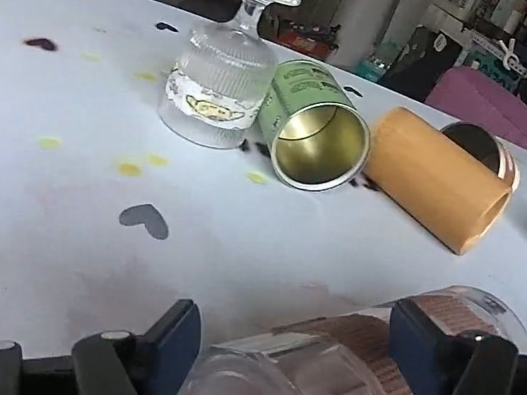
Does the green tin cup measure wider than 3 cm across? Yes.
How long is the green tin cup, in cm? It's 10.3 cm long.
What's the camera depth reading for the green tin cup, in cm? Depth: 39.6 cm.
